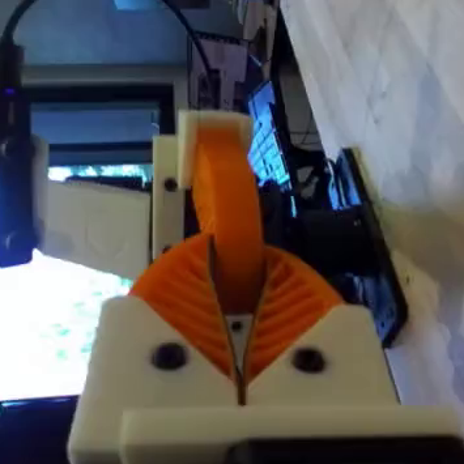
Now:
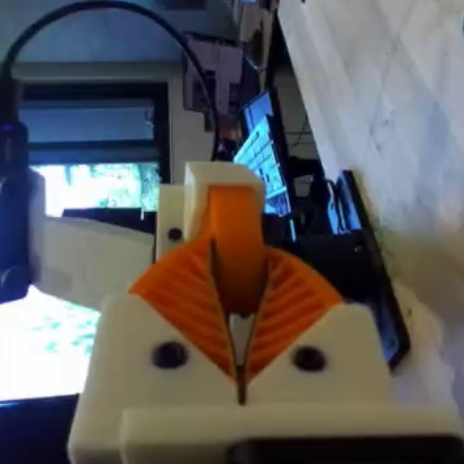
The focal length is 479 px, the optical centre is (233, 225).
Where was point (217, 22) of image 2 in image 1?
[221, 22]
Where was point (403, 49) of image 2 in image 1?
[398, 18]
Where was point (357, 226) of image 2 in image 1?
[356, 201]
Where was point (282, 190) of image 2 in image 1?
[286, 178]
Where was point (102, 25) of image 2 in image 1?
[108, 27]
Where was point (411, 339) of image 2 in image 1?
[409, 308]
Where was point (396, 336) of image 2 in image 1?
[395, 305]
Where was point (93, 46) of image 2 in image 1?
[100, 48]
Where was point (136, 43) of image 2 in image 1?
[142, 45]
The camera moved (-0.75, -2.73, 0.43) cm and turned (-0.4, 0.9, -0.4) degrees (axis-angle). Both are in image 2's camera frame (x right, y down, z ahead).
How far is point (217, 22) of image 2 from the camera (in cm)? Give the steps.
Match in image 1: (221, 22)
Lens distortion: small
Corrected for the turn = (221, 22) rotated by (0.4, -0.9, 0.4) degrees = (215, 18)
Shift in y = 18 - 22 = -4 px, too small to triangulate
Depth ≈ 328.2 cm
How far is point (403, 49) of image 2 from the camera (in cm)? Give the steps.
Match in image 1: (398, 18)
Lens distortion: small
Corrected for the turn = (398, 18) rotated by (0.4, -0.9, 0.4) degrees = (392, 16)
Shift in y = 16 - 49 = -33 px
Pixels from centre = 16 - 225 = -209 px
Depth = (focal length · move down - pixels from centre · move ahead) / shift = (479 · (-2.73) - (-209) · 0.43) / (-33) = (-1307.67 - (-89.87)) / (-33) = -1217.8 / (-33) = 36.9 cm
